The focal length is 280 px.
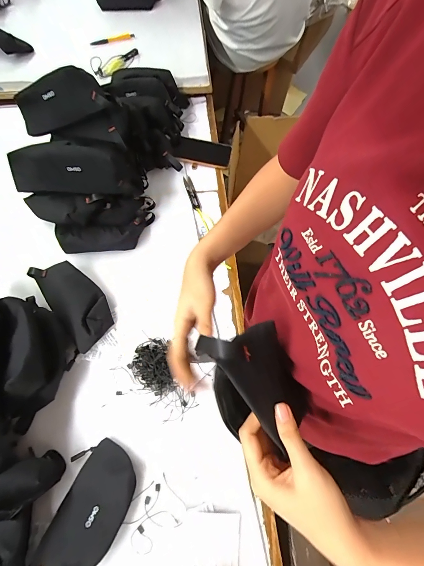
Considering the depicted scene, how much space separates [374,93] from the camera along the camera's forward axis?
0.197 meters

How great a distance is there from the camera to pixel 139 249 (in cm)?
64.1

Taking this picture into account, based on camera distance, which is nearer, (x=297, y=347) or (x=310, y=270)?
(x=310, y=270)

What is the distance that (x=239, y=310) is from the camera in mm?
600

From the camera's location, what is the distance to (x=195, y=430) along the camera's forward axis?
50.2cm

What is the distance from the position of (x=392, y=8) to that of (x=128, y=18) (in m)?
1.004

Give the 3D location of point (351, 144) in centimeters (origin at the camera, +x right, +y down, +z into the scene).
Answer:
(10.3, -10.2, 20.8)

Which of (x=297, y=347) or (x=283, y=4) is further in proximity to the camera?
(x=283, y=4)

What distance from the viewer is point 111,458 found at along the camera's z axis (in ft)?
1.564

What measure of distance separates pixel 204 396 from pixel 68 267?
370 mm

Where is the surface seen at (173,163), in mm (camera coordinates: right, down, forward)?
(-95, -293, 698)

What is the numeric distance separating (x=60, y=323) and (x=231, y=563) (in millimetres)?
485

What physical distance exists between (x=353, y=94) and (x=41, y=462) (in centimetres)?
60.7

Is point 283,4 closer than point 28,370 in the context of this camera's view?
No

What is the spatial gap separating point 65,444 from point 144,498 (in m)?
0.165

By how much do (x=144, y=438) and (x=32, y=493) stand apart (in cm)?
16.9

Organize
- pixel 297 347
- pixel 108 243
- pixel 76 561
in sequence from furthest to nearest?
pixel 108 243, pixel 76 561, pixel 297 347

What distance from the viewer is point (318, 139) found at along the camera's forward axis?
0.301m

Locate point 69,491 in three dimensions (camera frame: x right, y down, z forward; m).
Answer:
(-0.231, 0.338, 0.459)

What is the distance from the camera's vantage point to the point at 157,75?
0.681 metres

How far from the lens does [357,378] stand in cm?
20.1

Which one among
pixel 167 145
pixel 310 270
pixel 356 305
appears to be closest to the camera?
pixel 356 305

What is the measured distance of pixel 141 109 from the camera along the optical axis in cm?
64.1
